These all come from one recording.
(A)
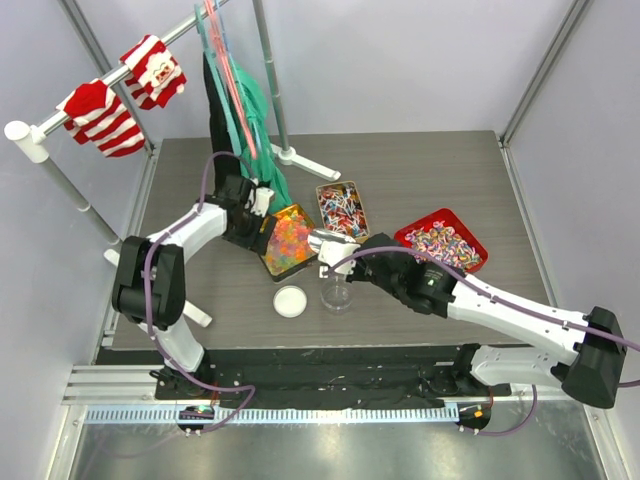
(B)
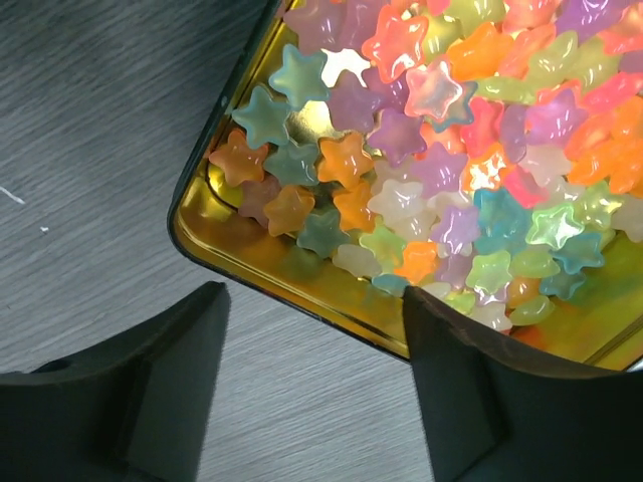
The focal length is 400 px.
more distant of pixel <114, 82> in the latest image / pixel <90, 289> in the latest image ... pixel <90, 289> in the latest image
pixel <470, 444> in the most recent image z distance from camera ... 81 mm
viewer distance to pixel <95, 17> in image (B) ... 134 mm
